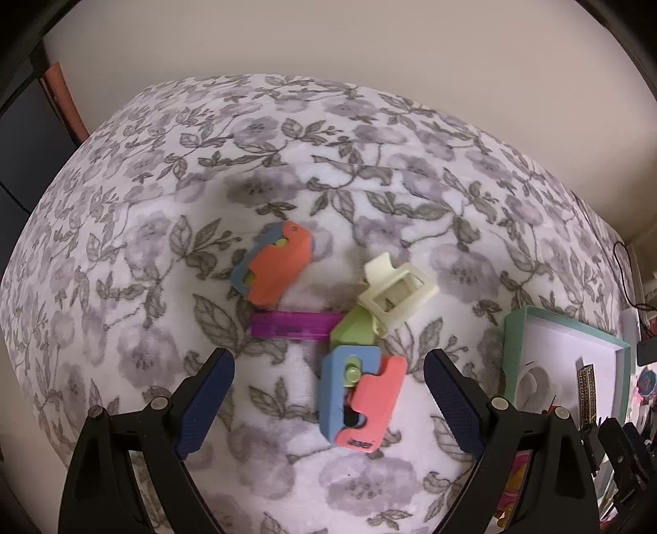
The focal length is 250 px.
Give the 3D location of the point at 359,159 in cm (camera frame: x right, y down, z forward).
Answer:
(3.5, -13.6, 25.4)

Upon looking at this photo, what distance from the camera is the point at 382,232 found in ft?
0.72

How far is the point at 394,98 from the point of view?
31.8cm

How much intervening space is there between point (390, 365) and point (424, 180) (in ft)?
0.61

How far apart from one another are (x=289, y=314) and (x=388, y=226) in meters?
0.12

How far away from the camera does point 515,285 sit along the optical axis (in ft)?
0.67

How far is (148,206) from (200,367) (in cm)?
19.2

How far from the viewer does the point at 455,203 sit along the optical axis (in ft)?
0.76

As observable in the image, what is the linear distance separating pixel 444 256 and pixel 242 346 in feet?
0.62

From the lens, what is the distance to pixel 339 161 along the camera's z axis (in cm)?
25.3

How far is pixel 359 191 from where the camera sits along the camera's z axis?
0.23 m

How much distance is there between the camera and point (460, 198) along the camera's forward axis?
233 millimetres

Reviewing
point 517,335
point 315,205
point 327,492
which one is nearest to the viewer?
point 327,492

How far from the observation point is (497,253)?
215 millimetres

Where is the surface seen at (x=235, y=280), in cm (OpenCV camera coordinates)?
(-6.9, -0.1, 18.0)

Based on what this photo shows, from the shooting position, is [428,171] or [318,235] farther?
[428,171]

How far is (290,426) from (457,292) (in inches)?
6.86

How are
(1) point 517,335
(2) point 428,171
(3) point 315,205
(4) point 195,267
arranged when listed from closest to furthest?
(1) point 517,335 → (4) point 195,267 → (3) point 315,205 → (2) point 428,171

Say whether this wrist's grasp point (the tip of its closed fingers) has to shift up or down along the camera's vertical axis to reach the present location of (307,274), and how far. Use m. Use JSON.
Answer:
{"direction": "up", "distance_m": 0.041}

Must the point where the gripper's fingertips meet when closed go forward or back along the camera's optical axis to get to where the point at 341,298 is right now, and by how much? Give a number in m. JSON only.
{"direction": "forward", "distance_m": 0.065}

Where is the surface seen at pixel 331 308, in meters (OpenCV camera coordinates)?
(0.003, 0.020, 0.193)

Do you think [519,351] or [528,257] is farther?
[528,257]

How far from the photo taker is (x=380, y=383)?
151 millimetres

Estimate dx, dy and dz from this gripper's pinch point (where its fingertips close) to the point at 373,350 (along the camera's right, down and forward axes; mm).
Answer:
(30, 10, 29)

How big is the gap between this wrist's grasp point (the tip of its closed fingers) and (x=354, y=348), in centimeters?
3.4

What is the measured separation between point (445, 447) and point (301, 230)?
0.21 metres
